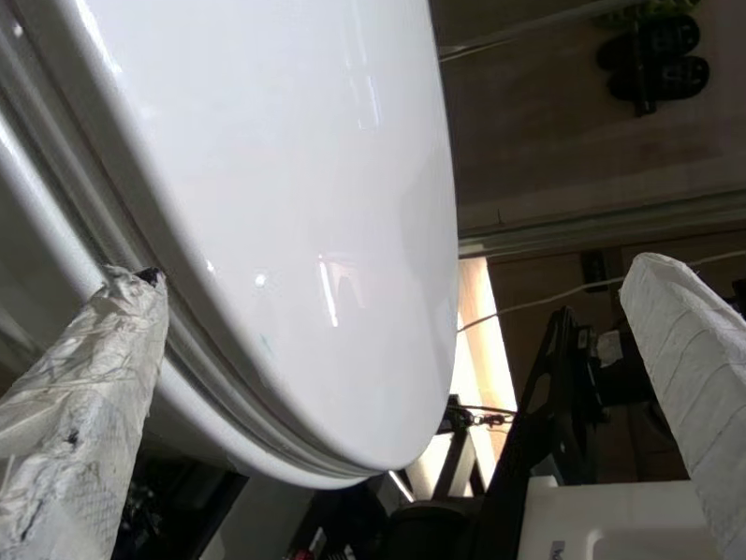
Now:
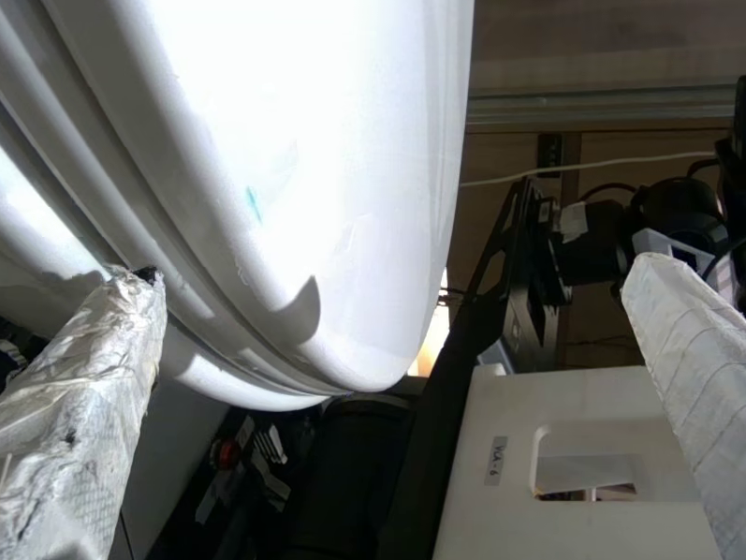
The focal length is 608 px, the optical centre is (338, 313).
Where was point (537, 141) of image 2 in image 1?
[580, 260]
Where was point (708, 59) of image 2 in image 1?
[727, 169]
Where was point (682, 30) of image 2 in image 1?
[705, 143]
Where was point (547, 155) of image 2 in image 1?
[591, 272]
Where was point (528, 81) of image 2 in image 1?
[561, 210]
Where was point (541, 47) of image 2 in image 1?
[574, 176]
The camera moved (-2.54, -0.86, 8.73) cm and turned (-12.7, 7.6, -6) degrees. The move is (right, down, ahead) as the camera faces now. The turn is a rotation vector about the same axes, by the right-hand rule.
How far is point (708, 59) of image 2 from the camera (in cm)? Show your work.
In image 1: (727, 169)
Lens distortion: small
Without the rotation = (727, 169) rotated by (12.7, -7.6, 6) degrees = (663, 72)
Disparity in x = 663 - 708 = -45 px
Pixels from centre = 663 - 338 = 325 px
Depth = (focal length · move right - pixels from centre · move ahead) / disparity = (608 · (-2.54) - 325 · 8.73) / (-45) = (-1544.32 - 2837.25) / (-45) = -4381.57 / (-45) = 97.4 cm
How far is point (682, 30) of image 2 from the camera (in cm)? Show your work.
In image 1: (705, 143)
Lens distortion: small
Without the rotation = (705, 143) rotated by (12.7, -7.6, 6) degrees = (649, 42)
Disparity in x = 649 - 682 = -33 px
Pixels from centre = 649 - 338 = 311 px
Depth = (focal length · move right - pixels from centre · move ahead) / disparity = (608 · (-2.54) - 311 · 8.73) / (-33) = (-1544.32 - 2715.03) / (-33) = -4259.35 / (-33) = 129.1 cm
